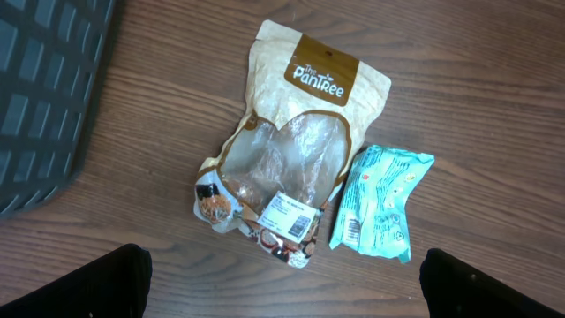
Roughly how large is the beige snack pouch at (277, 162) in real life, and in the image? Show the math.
Actual size ≈ 21.1 cm
Edge pixels: (244, 234), (330, 48)
Size in pixels = √((330 - 244)² + (234 - 48)²) = 205 px
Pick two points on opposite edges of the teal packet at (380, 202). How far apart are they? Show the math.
Actual size ≈ 11.1 cm
Edge pixels: (368, 255), (394, 148)
Size in pixels = √((394 - 368)² + (255 - 148)²) = 110 px
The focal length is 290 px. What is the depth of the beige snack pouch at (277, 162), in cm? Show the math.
Depth = focal length × actual size / size in pixels = 290 × 21.1 / 205 = 29.8 cm
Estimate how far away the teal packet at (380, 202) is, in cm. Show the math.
Depth = focal length × actual size / size in pixels = 290 × 11.1 / 110 = 29.3 cm
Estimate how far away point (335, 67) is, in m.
0.295
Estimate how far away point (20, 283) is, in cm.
28.8
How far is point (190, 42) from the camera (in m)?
0.304
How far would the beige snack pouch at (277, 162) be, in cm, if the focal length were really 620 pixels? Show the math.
Depth = focal length × actual size / size in pixels = 620 × 21.1 / 205 = 63.8 cm
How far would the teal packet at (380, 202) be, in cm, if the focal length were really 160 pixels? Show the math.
Depth = focal length × actual size / size in pixels = 160 × 11.1 / 110 = 16.1 cm
